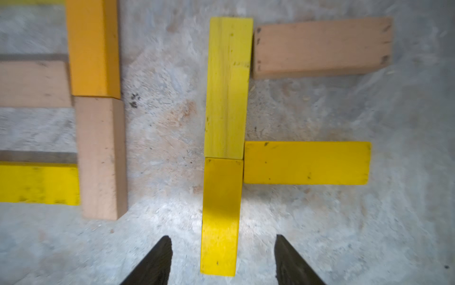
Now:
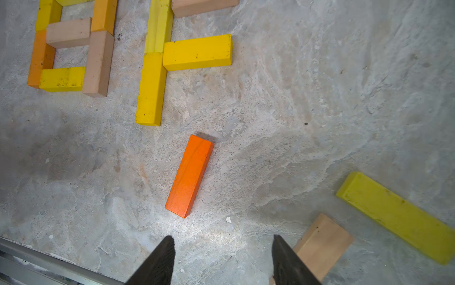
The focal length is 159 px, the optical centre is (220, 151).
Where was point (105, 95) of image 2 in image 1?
[125, 209]
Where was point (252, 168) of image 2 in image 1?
out of view
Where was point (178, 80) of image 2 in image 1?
[262, 194]
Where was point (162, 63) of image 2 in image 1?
[243, 180]
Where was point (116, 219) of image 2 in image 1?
out of view
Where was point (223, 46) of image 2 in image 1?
[358, 166]
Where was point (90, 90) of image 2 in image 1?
[100, 216]
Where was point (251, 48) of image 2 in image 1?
[384, 154]
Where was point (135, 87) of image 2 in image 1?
[182, 200]
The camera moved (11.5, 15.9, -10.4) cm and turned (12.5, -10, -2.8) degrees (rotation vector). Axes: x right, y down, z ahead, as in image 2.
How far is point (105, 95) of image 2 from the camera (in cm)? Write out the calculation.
Match in image 1: (125, 209)
Lens distortion: small
Without the rotation = (125, 209) rotated by (-12.5, 10, 2.8) degrees = (149, 241)
Shift in y = 241 - 95 = 146 px
Pixels from centre = 241 - 151 = 90 px
Depth = (focal length × move down - pixels from centre × move ahead) / shift = (159 × 15.9 - 90 × (-10.4)) / 146 = (2528.1 - (-936)) / 146 = 3464.1 / 146 = 23.7 cm
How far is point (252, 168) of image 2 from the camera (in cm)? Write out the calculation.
Match in image 1: out of view, so can't triangulate
Depth by eye ≈ 19.1 cm
